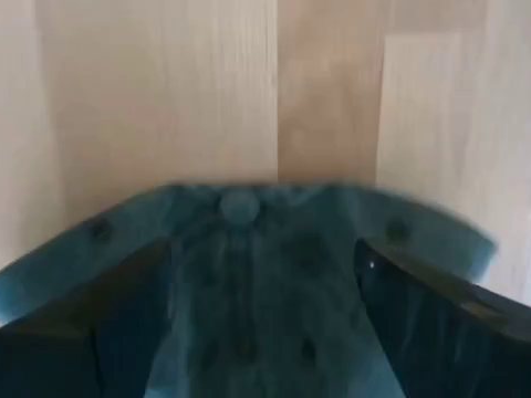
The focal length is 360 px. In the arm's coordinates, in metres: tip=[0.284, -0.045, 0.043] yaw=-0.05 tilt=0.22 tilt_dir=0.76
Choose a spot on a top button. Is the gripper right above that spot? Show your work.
Top button: at (238, 207)
Where the gripper would land: (240, 233)
Gap right in the image ~ 0.000 m
Gap up in the image ~ 0.009 m
Image right, in the arm's axes = (cos(yaw), sin(yaw)) = (cos(-0.05), sin(-0.05)) = (0.999, -0.050)
Image up, in the arm's axes = (-sin(yaw), cos(yaw)) = (0.050, 0.999)
Move = gap right * image right + gap up * image up = 0.000 * (0.999, -0.050) + 0.009 * (0.050, 0.999) = (0.000, 0.009) m
Goal = tip + move = (0.284, -0.045) + (0.000, 0.009) = (0.284, -0.036) m
Distance to move = sqrt(0.000**2 + 0.009**2) = 0.009 m
Lined up (within 0.02 m)? 0.009 < 0.02, so yes
